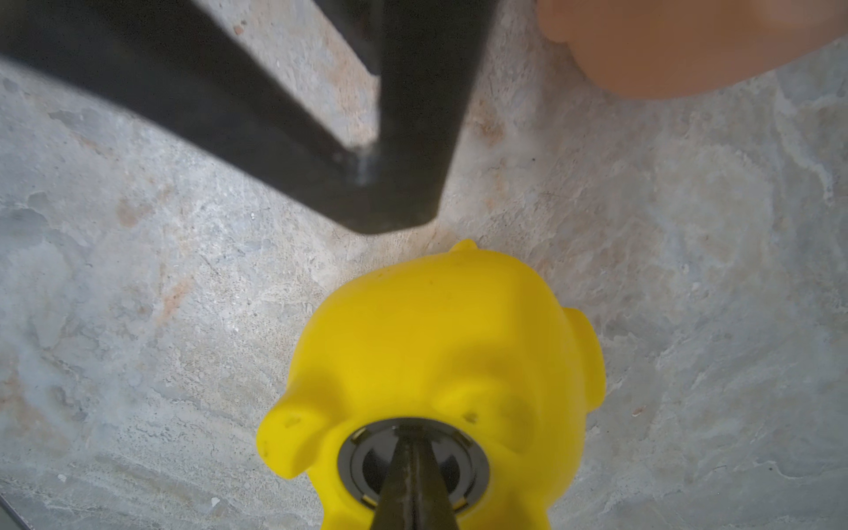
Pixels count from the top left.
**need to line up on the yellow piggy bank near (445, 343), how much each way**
right: 9 mm, then up: 39 mm

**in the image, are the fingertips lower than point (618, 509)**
no

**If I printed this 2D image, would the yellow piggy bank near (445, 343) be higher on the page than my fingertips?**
yes

